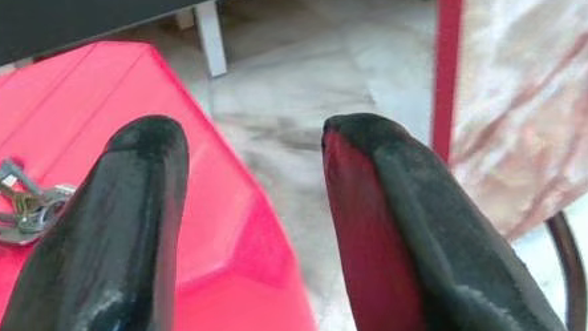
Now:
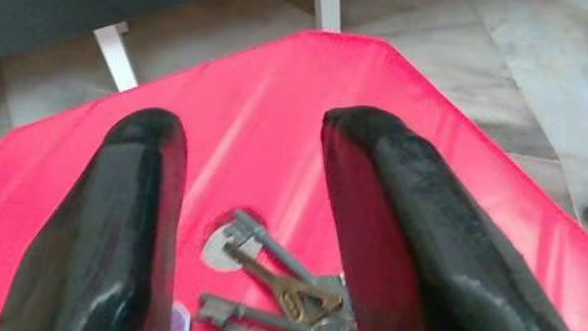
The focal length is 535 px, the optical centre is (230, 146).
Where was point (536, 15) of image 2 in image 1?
[393, 42]
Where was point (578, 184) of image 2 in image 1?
hidden
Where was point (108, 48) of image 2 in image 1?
hidden
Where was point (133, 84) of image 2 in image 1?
hidden
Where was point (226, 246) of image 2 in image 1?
out of view
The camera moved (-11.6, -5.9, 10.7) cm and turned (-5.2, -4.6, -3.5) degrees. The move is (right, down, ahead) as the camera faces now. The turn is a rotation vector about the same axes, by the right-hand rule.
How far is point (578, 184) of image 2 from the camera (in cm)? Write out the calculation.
Same point in image 1: hidden, so can't triangulate
Estimated depth ≈ 74.9 cm
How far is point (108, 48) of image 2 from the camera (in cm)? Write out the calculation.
Same point in image 1: hidden, so can't triangulate
Estimated depth ≈ 93.2 cm
